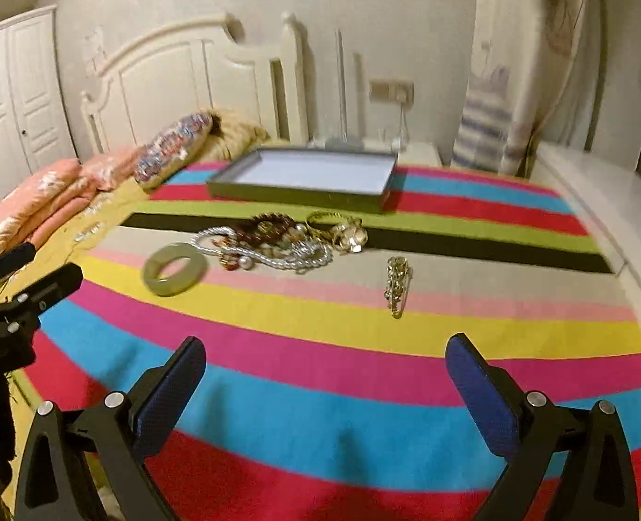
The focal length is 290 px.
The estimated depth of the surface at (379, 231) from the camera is 14 inches.
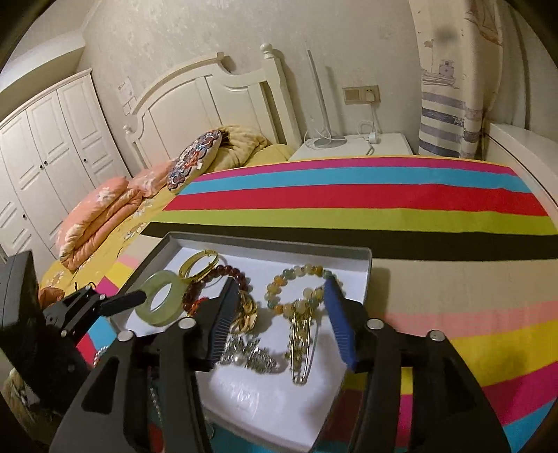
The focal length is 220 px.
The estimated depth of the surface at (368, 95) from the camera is 31 inches.
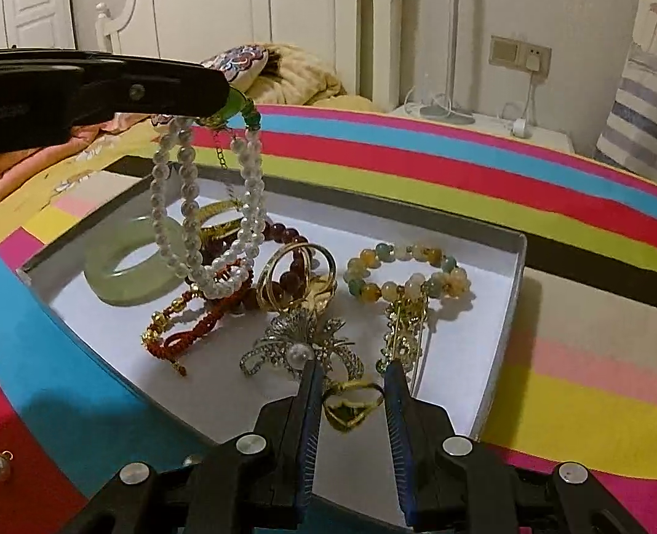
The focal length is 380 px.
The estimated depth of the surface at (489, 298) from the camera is 8 inches.
